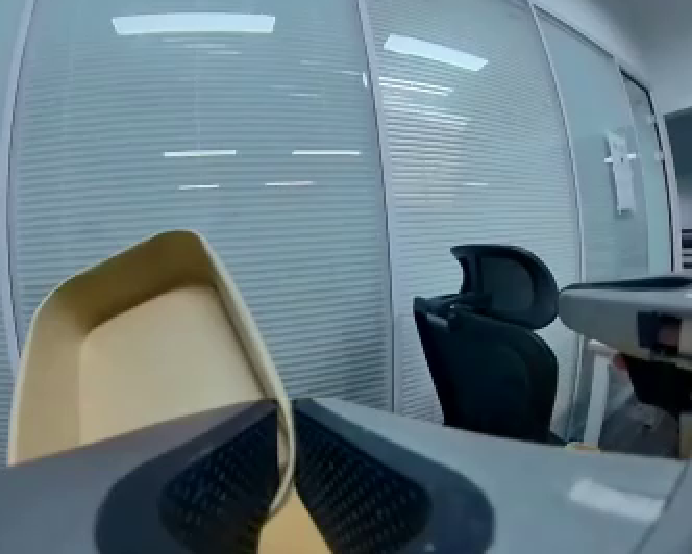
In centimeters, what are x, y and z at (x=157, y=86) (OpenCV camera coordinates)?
(-46.8, -49.3, 62.2)

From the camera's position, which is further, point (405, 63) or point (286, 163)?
point (405, 63)

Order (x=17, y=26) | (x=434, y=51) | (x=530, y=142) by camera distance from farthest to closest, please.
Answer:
1. (x=530, y=142)
2. (x=434, y=51)
3. (x=17, y=26)

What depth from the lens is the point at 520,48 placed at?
115.7cm

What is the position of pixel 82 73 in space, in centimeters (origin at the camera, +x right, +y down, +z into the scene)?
(-66.3, -52.9, 53.2)

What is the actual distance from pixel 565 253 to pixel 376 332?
0.981 m

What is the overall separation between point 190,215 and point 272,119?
1.103 ft

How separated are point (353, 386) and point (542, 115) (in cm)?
134.4

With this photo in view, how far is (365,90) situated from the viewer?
85.7 cm

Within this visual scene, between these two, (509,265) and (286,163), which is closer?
(509,265)

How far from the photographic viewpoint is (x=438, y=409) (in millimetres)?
1034

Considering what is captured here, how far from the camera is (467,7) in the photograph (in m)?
1.030

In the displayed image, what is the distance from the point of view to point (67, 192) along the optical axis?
558mm

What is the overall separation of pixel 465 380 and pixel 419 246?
407 millimetres

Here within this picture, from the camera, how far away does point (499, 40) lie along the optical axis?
3.610 feet

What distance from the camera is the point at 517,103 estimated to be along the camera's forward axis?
3.730ft

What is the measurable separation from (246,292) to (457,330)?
0.494m

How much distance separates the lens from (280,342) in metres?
0.809

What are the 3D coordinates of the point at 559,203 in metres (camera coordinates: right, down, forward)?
(0.930, -0.296, 1.257)

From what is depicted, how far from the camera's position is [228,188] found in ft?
2.375

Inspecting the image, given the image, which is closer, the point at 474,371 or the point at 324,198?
the point at 474,371

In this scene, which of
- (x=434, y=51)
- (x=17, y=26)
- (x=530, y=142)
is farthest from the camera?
(x=530, y=142)

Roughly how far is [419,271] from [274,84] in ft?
2.251
